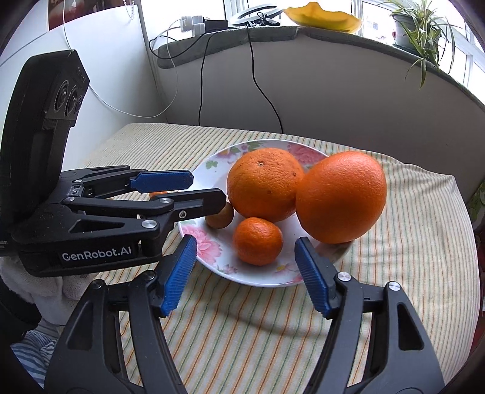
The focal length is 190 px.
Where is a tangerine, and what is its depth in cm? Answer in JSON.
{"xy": [341, 196], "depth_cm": 10.4}
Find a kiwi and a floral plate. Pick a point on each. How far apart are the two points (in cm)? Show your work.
Kiwi: at (219, 220), depth ~ 16.1 cm
Floral plate: at (216, 253), depth ~ 14.5 cm
Difference in the image plane ~ 2.5 cm
Depth difference = 16.1 - 14.5 = 1.6 cm
Straight-line distance = sqrt(difference in the image plane**2 + depth difference**2) = sqrt(2.5**2 + 1.6**2) = 3.0 cm
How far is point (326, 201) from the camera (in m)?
0.110
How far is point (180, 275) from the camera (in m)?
0.080
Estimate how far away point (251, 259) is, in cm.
12.8
